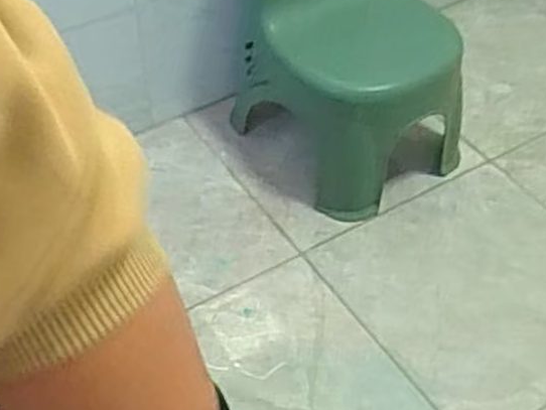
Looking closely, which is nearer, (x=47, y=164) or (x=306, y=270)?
(x=47, y=164)

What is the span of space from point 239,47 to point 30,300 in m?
1.17

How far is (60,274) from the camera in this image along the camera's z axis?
251mm

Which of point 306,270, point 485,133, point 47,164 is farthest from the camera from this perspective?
point 485,133

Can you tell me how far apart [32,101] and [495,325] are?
1049mm

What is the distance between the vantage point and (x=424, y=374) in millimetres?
1127

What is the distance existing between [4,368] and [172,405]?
6.2 centimetres

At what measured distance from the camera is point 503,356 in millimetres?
1151

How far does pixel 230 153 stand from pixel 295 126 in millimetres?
157

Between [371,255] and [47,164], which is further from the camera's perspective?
[371,255]

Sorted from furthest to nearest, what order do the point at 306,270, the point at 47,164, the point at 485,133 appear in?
1. the point at 485,133
2. the point at 306,270
3. the point at 47,164

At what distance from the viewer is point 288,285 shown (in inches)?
48.01

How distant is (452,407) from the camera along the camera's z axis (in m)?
1.09

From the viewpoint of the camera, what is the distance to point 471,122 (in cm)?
145.3

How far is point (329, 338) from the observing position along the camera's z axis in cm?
116.2

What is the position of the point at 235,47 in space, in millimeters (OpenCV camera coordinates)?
(-67, -268, 1381)

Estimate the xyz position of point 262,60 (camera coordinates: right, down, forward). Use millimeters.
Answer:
(-19, -231, 1302)

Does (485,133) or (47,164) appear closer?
(47,164)

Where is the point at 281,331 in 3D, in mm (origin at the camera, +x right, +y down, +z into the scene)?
(11, 186, 1168)

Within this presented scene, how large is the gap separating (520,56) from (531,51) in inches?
1.11

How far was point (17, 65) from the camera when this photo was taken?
23.3cm

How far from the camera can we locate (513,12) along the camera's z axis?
65.94 inches
